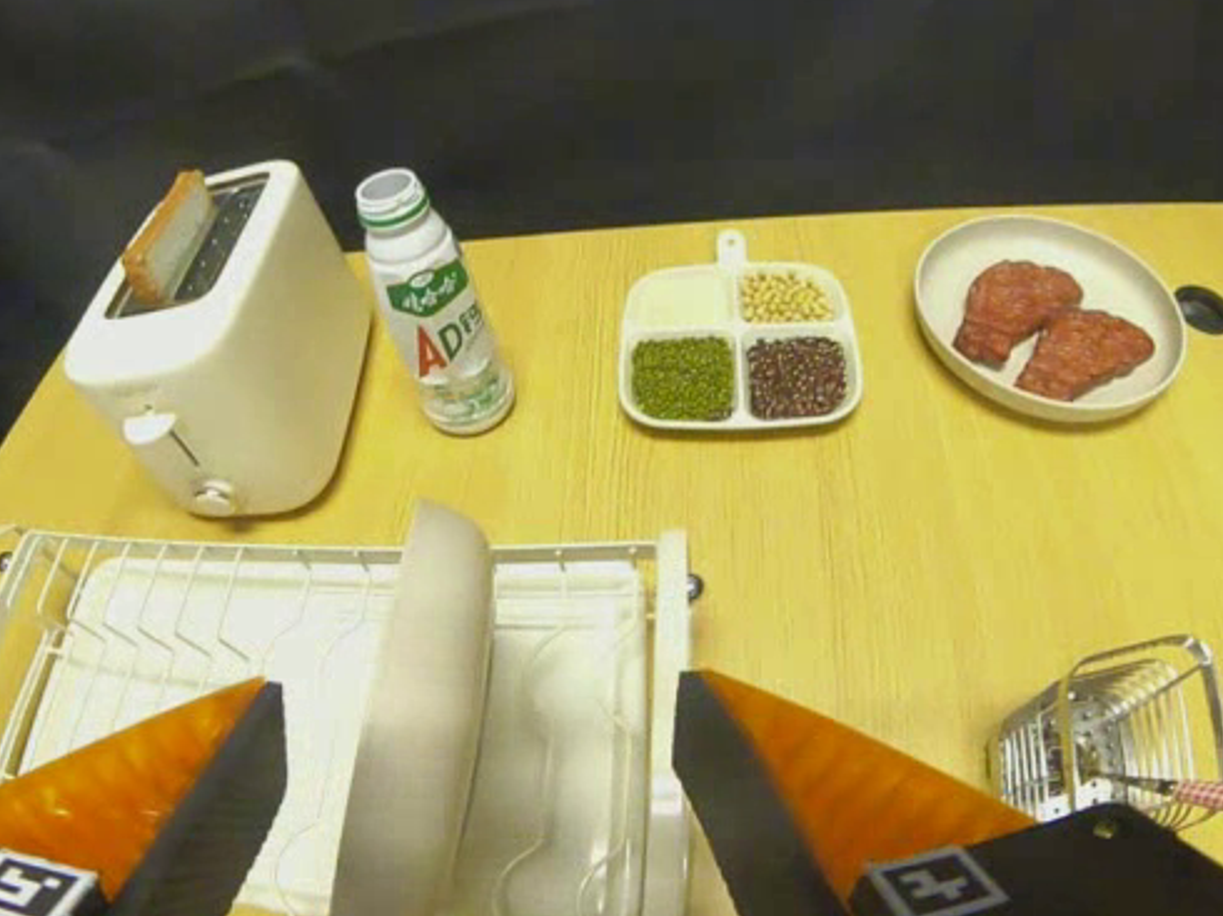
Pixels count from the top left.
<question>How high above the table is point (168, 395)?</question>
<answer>0.139 m</answer>
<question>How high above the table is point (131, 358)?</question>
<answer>0.164 m</answer>
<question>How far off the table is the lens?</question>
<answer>0.404 m</answer>
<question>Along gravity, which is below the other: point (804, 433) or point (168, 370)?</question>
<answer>Point (804, 433)</answer>
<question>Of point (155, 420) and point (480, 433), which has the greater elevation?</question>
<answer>Point (155, 420)</answer>
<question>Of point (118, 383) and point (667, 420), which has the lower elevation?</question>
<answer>Point (667, 420)</answer>
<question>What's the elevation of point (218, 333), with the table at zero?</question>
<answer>0.161 m</answer>
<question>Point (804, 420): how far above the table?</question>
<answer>0.016 m</answer>
